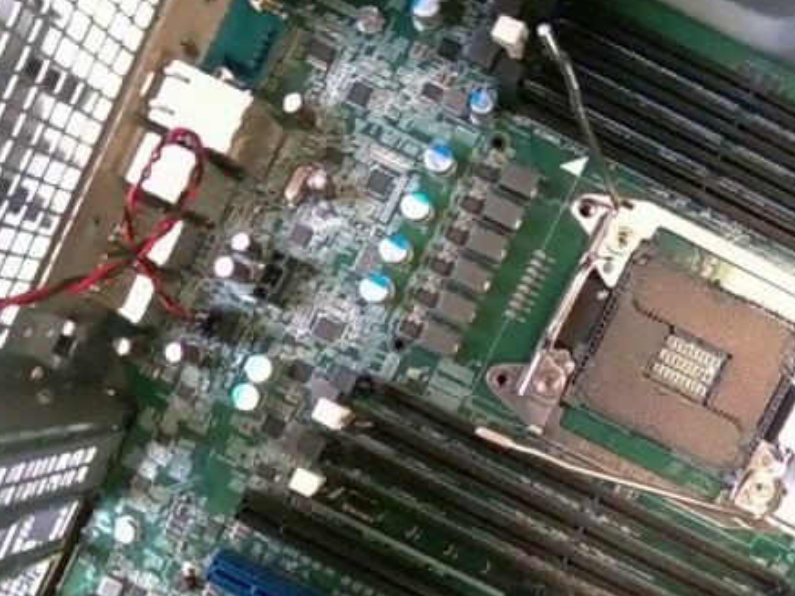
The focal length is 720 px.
> the depth at the empty CPU socket at (688,350)?
1: 147 mm 2: 307 mm 3: 213 mm
3
> Would the empty CPU socket at (688,350) make it through a 120 mm-wide passage?
1: No 2: Yes
2
